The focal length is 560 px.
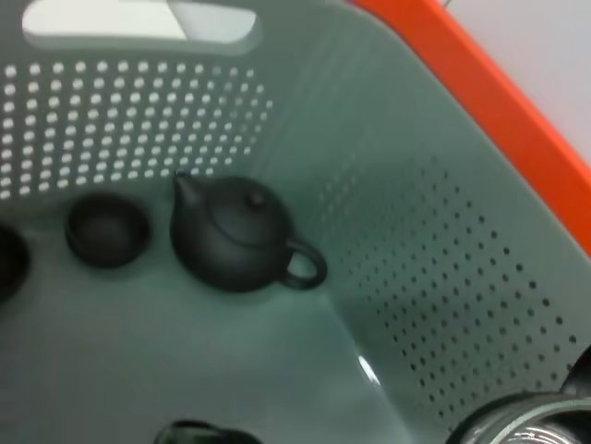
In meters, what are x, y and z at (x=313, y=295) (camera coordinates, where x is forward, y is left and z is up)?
(0.390, -0.009, -0.049)

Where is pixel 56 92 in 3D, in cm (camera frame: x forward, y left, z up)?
(26.3, 11.4, 6.2)

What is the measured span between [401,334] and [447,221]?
0.084m

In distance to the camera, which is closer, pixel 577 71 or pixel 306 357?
pixel 577 71

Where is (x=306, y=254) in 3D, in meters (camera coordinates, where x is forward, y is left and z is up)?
(0.373, -0.003, -0.020)

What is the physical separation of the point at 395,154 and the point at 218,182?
4.63 inches

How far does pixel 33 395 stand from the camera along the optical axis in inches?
10.89

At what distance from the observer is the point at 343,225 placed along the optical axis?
1.200 feet

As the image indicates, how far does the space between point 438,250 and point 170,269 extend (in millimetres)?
160

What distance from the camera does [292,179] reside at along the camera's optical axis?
38.5cm

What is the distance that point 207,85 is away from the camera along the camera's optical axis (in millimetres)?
307

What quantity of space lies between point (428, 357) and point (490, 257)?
0.079m

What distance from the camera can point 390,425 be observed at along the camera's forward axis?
354mm

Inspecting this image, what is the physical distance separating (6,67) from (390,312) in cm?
24.3

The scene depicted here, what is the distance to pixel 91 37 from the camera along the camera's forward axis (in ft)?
0.837

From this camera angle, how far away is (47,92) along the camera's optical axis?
0.852ft

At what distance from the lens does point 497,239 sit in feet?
0.924

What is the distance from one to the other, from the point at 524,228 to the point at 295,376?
0.163 m

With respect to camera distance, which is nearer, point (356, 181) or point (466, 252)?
point (466, 252)

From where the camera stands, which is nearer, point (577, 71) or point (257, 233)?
point (577, 71)

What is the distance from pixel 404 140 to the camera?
0.311 m
